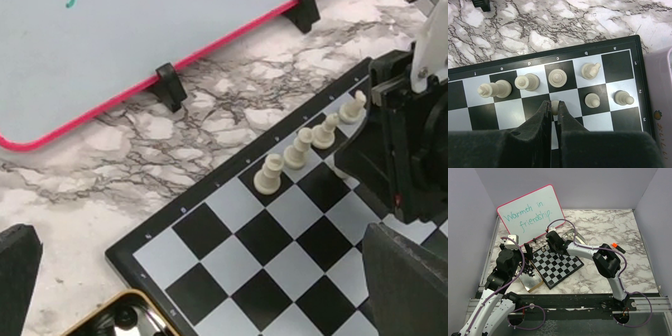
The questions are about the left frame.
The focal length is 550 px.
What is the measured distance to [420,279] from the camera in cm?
10.5

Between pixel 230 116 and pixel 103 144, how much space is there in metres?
0.106

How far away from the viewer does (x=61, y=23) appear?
1.233ft

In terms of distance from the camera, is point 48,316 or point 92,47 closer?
point 48,316

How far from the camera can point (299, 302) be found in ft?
1.235

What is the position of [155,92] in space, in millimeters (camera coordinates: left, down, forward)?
(55, -61, 447)

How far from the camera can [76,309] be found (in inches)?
14.61

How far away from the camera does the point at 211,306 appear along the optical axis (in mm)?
368

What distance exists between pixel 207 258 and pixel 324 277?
8.4cm

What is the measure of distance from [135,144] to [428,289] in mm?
348

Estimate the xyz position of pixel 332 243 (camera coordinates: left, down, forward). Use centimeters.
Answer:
(-7.9, 5.5, 39.9)

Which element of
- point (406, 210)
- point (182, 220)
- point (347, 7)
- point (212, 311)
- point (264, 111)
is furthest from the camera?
point (347, 7)

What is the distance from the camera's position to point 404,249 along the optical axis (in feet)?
0.389

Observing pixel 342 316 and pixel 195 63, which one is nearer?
pixel 342 316

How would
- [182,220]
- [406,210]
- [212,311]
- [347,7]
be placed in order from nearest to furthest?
[406,210], [212,311], [182,220], [347,7]

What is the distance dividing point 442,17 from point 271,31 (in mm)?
251

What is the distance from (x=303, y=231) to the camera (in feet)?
1.308

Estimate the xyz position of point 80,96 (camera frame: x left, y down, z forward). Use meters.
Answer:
(0.105, -0.052, 0.399)

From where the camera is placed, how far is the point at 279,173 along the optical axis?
38.3 centimetres

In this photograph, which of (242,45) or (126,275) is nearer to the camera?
(126,275)

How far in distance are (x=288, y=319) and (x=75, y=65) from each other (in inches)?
9.14

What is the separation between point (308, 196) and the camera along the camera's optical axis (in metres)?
0.411

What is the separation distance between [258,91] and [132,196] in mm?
142
